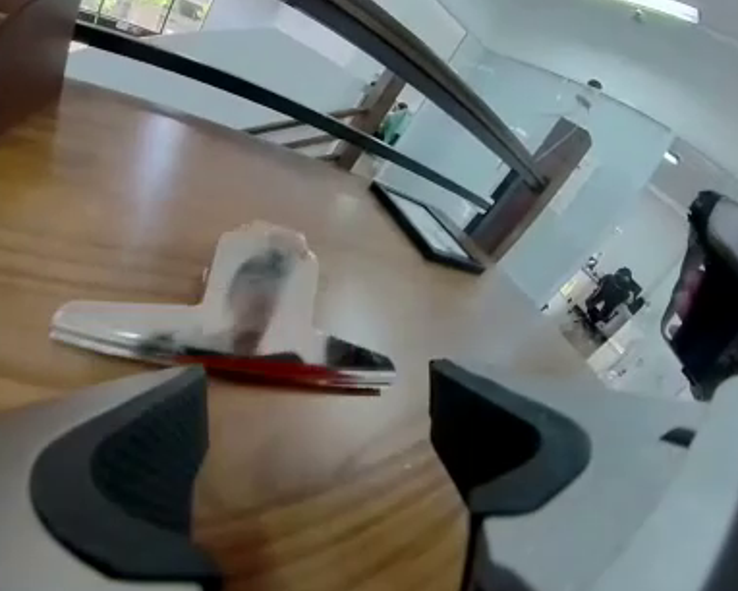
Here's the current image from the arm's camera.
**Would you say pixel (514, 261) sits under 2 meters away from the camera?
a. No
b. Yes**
a

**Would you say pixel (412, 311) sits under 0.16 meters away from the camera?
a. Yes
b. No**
b

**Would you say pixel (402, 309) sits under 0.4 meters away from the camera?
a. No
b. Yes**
b

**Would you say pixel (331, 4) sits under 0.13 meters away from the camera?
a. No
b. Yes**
a

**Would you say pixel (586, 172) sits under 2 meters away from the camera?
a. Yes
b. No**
b

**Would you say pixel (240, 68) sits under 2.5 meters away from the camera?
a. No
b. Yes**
b

